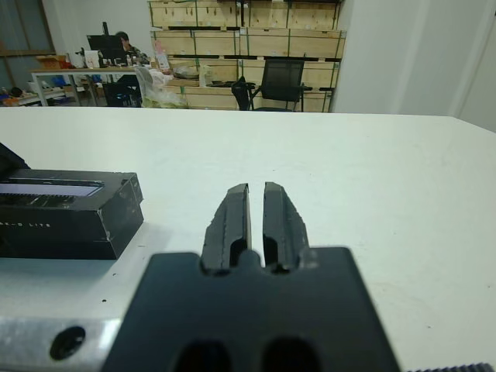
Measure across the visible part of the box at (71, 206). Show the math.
True size ≈ 7.0 cm
Opposite edges: (70, 259), (72, 171)
Apparent size = √((72 - 70)² + (259 - 171)²) = 88 px
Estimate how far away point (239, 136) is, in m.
0.441
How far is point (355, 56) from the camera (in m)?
2.260
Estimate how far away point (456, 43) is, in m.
2.044
